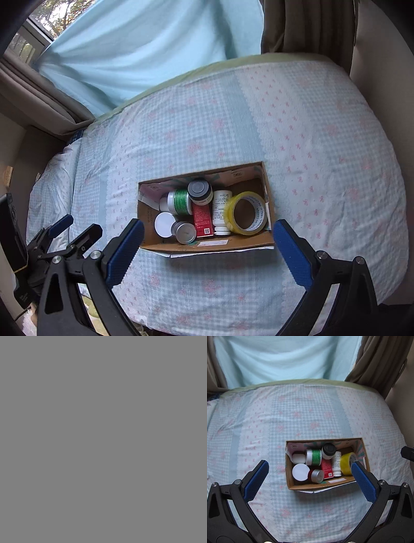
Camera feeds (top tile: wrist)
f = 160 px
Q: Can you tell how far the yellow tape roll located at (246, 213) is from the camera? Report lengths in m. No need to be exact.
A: Roughly 0.38 m.
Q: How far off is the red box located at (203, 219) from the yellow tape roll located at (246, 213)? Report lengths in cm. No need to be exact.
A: Roughly 11 cm.
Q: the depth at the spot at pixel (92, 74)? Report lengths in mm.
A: Roughly 641 mm.
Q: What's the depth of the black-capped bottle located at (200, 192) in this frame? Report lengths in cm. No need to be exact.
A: Roughly 35 cm.
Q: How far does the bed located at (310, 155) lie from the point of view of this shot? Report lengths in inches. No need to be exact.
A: Roughly 14 in.
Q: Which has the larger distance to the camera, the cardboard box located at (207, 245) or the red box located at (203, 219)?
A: The red box.
